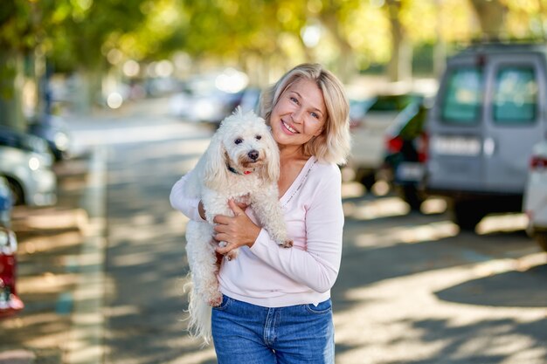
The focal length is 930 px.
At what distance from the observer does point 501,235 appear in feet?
39.7

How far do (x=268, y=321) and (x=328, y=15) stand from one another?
34055 millimetres

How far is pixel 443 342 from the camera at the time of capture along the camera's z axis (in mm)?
6836

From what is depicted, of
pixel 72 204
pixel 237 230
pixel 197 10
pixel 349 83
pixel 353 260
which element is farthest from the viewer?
pixel 197 10

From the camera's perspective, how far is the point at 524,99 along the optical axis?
11.4 m

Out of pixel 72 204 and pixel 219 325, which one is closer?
pixel 219 325

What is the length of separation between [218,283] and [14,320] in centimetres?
482

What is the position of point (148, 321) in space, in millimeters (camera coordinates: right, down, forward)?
(-1027, 1145, 7656)

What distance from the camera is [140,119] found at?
49.6 metres

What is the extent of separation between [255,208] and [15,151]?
490 inches

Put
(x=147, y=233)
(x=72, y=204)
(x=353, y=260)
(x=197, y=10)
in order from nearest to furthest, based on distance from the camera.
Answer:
(x=353, y=260)
(x=147, y=233)
(x=72, y=204)
(x=197, y=10)

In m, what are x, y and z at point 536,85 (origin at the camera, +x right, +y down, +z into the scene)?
(3.17, -1.16, 11.27)

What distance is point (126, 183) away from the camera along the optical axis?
19.3m

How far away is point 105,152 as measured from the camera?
27547mm

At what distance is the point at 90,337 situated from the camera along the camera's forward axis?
23.6 feet

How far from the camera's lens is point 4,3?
13180 millimetres

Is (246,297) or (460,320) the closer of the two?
(246,297)

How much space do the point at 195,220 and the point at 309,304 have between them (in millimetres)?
542

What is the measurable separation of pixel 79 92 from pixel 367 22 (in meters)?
17.8

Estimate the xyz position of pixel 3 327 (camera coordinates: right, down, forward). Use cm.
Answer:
(-215, 117, 747)

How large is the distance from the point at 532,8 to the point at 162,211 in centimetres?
1856

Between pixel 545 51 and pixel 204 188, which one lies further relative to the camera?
pixel 545 51

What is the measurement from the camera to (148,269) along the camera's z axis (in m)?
9.98
